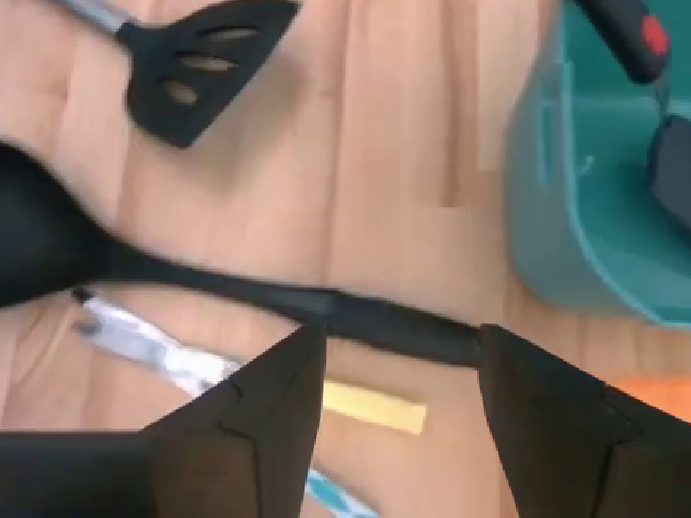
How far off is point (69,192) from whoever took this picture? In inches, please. 11.3
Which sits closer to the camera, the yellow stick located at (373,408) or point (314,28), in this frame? yellow stick located at (373,408)
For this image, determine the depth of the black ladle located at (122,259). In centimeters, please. 28.6
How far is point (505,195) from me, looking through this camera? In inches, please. 12.1
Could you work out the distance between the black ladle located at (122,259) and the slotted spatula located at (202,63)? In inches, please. 5.2
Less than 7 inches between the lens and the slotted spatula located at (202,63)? Nope
